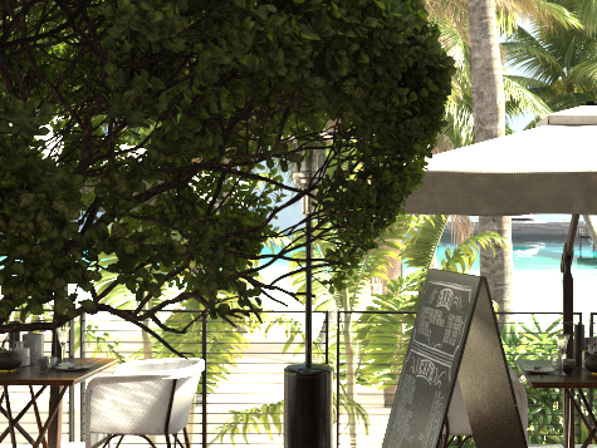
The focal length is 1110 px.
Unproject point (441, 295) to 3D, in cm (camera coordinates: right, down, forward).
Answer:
(65, 33, 504)

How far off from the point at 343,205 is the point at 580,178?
336 centimetres

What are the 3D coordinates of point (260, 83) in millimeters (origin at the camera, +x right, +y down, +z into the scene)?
(-58, -223, 1797)

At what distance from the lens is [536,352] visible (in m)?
12.5

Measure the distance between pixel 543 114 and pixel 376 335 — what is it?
17.0 meters

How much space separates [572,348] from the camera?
721 cm

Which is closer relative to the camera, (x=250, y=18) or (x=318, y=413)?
(x=250, y=18)

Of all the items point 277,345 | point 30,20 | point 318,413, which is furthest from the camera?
point 277,345

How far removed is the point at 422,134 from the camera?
2138 mm

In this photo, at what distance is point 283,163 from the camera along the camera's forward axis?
1.86 m

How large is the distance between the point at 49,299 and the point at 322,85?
1.80ft

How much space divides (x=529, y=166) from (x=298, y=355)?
977 inches

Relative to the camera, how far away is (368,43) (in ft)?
7.04

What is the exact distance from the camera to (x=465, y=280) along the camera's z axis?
15.7 feet

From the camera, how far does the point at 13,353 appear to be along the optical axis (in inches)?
257

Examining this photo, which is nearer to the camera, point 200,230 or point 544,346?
point 200,230

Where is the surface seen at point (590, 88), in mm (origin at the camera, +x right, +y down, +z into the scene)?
(9715, -4553, 36519)

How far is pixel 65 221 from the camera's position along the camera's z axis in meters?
1.67

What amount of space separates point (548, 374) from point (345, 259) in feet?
13.7

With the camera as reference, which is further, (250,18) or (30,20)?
(30,20)

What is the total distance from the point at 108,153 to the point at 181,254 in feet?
2.82

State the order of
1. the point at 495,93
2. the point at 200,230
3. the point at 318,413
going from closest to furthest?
the point at 200,230 < the point at 318,413 < the point at 495,93

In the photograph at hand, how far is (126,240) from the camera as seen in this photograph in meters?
1.74
